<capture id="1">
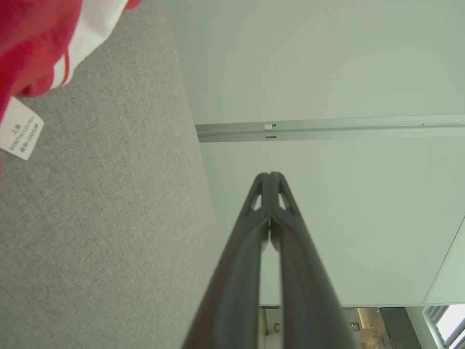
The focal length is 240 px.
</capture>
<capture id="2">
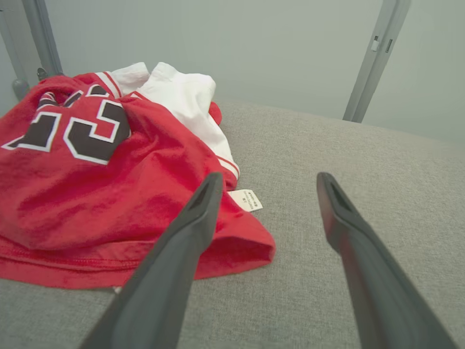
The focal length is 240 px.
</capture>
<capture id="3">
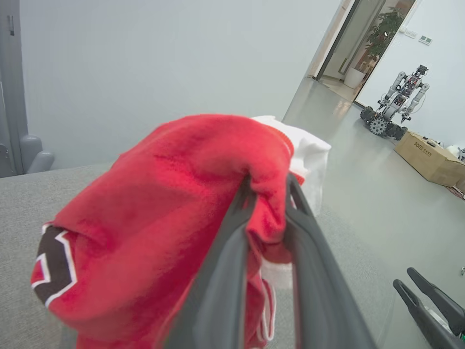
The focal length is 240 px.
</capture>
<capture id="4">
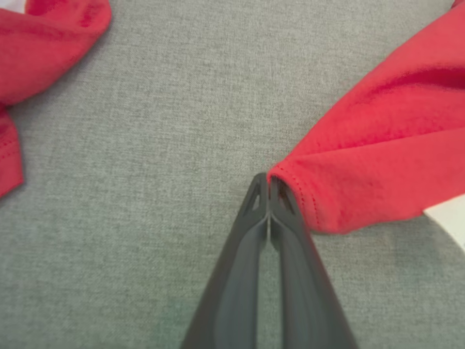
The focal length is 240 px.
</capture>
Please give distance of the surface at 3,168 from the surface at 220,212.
~93 millimeters

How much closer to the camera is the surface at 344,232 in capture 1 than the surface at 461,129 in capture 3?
1456 millimeters

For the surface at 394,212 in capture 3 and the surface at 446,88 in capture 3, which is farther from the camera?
the surface at 446,88 in capture 3

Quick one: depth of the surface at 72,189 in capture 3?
~318 millimeters

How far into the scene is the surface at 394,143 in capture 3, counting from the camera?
~2557 millimeters

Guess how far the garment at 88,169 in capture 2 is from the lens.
~179 millimeters

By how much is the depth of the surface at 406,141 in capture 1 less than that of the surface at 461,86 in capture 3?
1629 millimeters

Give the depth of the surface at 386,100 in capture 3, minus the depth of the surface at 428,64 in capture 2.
1959 millimeters

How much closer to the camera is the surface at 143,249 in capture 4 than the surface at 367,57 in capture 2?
444 millimeters

